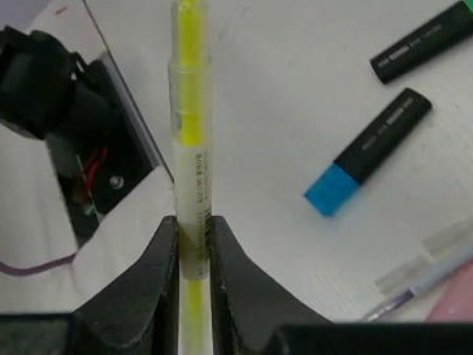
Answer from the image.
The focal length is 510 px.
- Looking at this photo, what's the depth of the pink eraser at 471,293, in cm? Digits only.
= 28.0
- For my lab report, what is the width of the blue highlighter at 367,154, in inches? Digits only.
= 1.0
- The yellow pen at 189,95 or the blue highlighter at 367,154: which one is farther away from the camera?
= blue highlighter
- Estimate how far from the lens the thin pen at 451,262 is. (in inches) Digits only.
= 11.7
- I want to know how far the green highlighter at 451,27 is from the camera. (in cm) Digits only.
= 34.4
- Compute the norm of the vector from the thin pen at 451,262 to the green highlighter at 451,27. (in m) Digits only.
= 0.157
